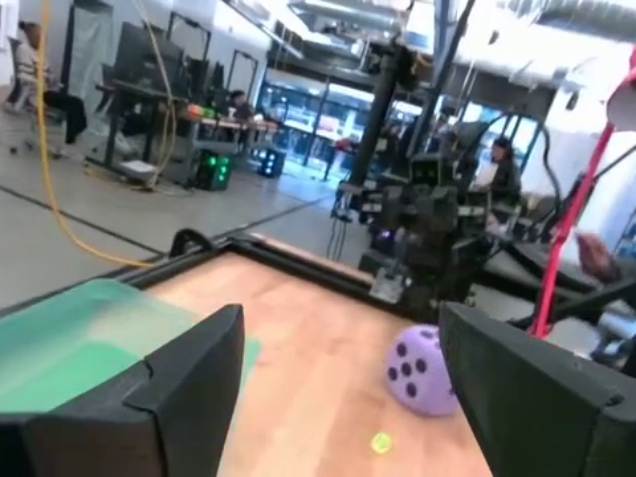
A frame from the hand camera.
I'd like the distance from the camera to the surface at 151,147. In inches, please. Format: JSON

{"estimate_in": 186.8}

Say whether the surface at 29,202 sits closer to the lens than the surface at 229,443 does. Format: JSON

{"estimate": false}

Compare the surface at 256,276 with the surface at 566,57: which one is closer to the camera? Format: JSON

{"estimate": "surface at 256,276"}

Which has the larger depth value, the surface at 574,419 or the surface at 602,302? Format: JSON

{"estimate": "surface at 602,302"}

How far is it from the surface at 256,276 over to the surface at 29,202 in inches? Format: JSON

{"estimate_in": 121.9}

